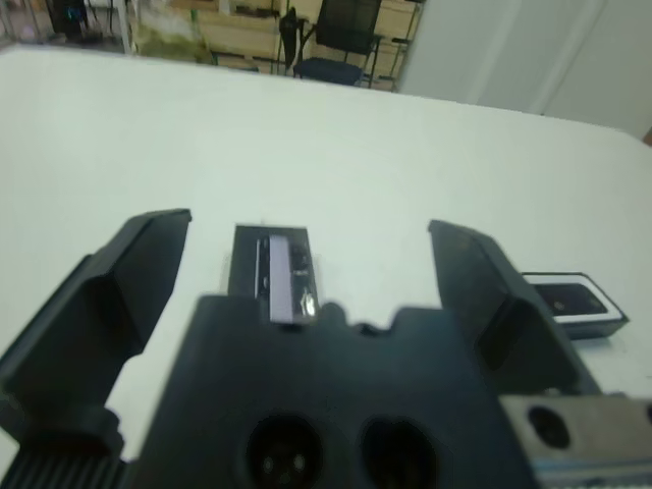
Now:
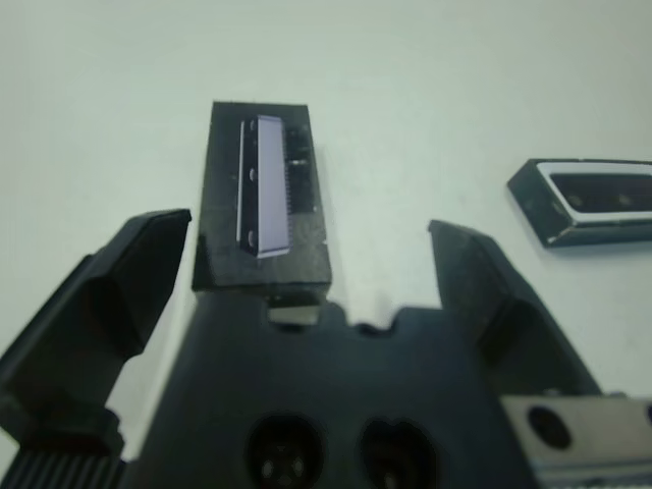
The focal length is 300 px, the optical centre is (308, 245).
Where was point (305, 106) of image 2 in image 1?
[304, 230]
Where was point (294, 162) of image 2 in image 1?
[298, 272]
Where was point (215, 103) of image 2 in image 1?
[237, 226]
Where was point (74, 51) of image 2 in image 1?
[121, 177]
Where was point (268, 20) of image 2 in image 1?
[273, 159]
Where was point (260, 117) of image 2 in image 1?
[271, 238]
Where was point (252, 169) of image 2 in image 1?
[265, 278]
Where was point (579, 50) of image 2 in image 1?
[514, 180]
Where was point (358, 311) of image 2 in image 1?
hidden
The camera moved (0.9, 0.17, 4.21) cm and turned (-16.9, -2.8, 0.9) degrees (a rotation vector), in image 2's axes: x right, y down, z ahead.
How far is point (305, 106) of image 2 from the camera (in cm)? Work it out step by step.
Same point in image 1: (304, 230)
Lens distortion: small
With the camera's turn undone = (304, 230) rotated by (16.9, 2.8, -0.9) degrees = (318, 137)
Parallax in y = 137 - 106 = 31 px
Pixels from centre = 137 - 245 = -108 px
Depth = (focal length × move down - pixels from centre × move ahead) / parallax = (300 × 0.17 - (-108) × 4.21) / 31 = (51 - (-454.68)) / 31 = 505.68 / 31 = 16.3 cm
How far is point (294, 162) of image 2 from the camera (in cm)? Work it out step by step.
Same point in image 1: (298, 272)
Lens distortion: small
With the camera's turn undone = (298, 272) rotated by (16.9, 2.8, -0.9) degrees = (312, 183)
Parallax in y = 183 - 162 = 21 px
Pixels from centre = 183 - 245 = -62 px
Depth = (focal length × move down - pixels from centre × move ahead) / parallax = (300 × 0.17 - (-62) × 4.21) / 21 = (51 - (-261.02)) / 21 = 312.02 / 21 = 14.9 cm
